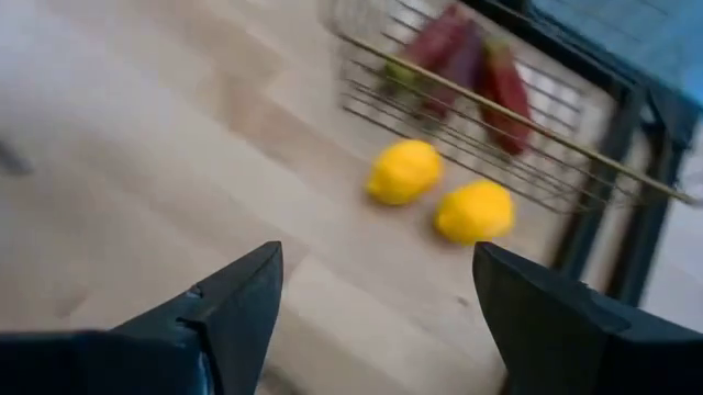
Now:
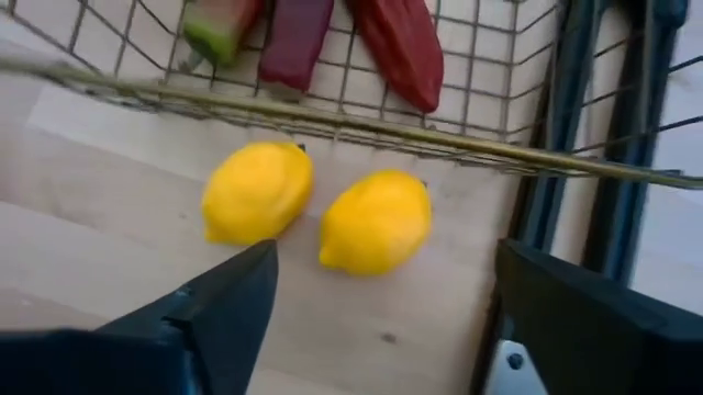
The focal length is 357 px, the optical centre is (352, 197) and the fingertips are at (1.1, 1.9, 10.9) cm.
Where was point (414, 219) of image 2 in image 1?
[506, 213]
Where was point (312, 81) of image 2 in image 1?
[446, 118]
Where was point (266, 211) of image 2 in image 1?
[415, 180]
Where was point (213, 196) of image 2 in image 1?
[387, 160]
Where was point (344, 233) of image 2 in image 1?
[460, 207]
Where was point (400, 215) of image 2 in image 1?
[498, 206]
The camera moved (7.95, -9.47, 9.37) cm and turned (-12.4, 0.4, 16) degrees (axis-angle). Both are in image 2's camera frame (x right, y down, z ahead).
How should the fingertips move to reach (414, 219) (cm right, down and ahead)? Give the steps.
In image 1: (506, 213)
Lens distortion: small
Without the rotation = (506, 213) rotated by (12.4, -0.4, -16) degrees = (495, 92)
Parallax in y = 92 - 219 = -127 px
Pixels from centre = 92 - 197 = -105 px
Depth = (focal length · move down - pixels from centre · move ahead) / parallax = (357 · (-9.47) - (-105) · 9.37) / (-127) = (-3380.79 - (-983.85)) / (-127) = -2396.94 / (-127) = 18.9 cm
Right of the camera = (x - centre x) · depth / focal length = (414 - 352) · 18.9 / 357 = 3.3 cm
Down from the camera = (y - centre y) · depth / focal length = (219 - 197) · 18.9 / 357 = 1.2 cm
Offset = (right, down, depth) - fingertips = (3.3, 1.2, 18.9) - (1.1, 1.9, 10.9) = (2.2, -0.7, 8.0) cm
Between the fingers? no
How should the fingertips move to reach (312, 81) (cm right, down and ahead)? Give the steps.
In image 1: (446, 118)
Lens distortion: small
Without the rotation = (446, 118) rotated by (12.4, -0.4, -16) degrees = (412, 7)
Parallax in x = 412 - 312 = 100 px
Pixels from centre = 412 - 352 = 60 px
Depth = (focal length · move right - pixels from centre · move ahead) / parallax = (357 · 7.95 - 60 · 9.37) / 100 = (2838.15 - 562.2) / 100 = 2275.95 / 100 = 22.8 cm
Right of the camera = (x - centre x) · depth / focal length = (312 - 352) · 22.8 / 357 = -2.6 cm
Down from the camera = (y - centre y) · depth / focal length = (81 - 197) · 22.8 / 357 = -7.4 cm
Offset = (right, down, depth) - fingertips = (-2.6, -7.4, 22.8) - (1.1, 1.9, 10.9) = (-3.7, -9.3, 11.9) cm
Between the fingers? no
